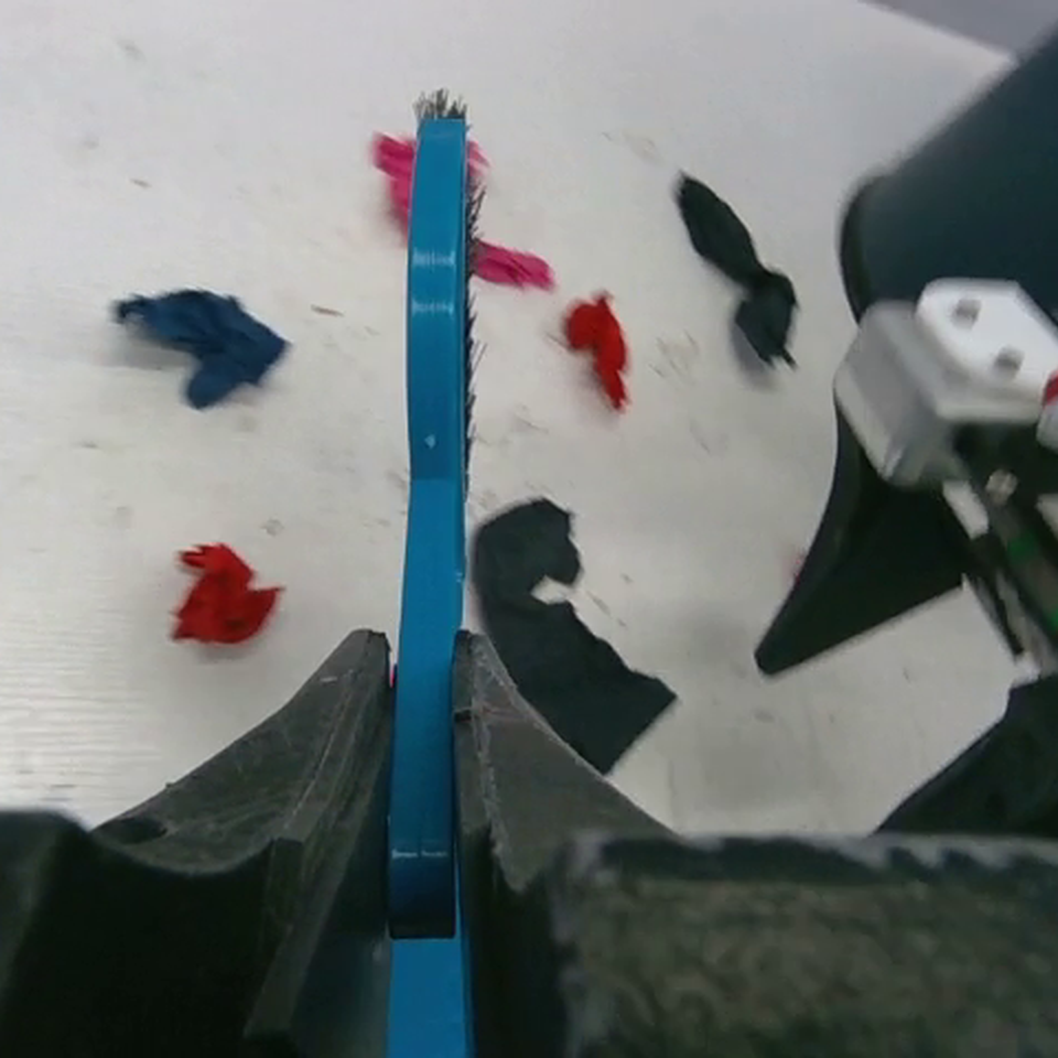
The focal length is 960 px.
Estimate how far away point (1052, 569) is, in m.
0.24
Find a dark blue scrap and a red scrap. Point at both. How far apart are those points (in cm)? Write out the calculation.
Dark blue scrap: pixel (197, 320), depth ≈ 38.0 cm
Red scrap: pixel (223, 611), depth ≈ 34.6 cm
Gap in the image plane ≈ 11.5 cm
Depth gap = 38.0 - 34.6 = 3.4 cm
Total distance = √(gap in the image plane² + depth gap²) = √(11.5² + 3.4²) = 12.0 cm
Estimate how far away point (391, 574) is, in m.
0.40
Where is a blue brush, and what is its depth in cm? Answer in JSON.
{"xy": [417, 902], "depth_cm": 10.9}
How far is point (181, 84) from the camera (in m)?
0.45
